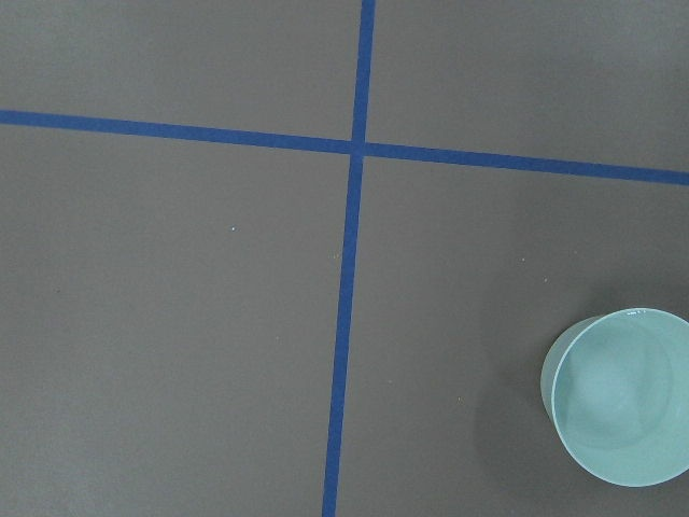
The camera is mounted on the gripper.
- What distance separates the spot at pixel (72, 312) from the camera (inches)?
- 14.4 inches
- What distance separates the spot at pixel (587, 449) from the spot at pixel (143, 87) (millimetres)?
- 423 millimetres
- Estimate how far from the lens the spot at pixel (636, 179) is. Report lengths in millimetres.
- 381 millimetres
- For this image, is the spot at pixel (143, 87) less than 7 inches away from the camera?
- no
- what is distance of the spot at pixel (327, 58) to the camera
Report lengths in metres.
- 0.370 metres
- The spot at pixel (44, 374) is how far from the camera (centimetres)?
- 36.6 centimetres
